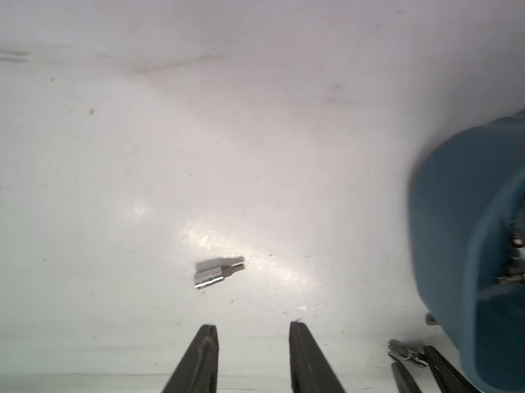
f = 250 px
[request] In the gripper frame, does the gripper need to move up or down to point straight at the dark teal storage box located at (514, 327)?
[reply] down
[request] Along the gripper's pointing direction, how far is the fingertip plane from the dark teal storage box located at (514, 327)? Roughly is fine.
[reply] 6 cm
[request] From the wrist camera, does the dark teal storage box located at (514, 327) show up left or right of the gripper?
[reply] right
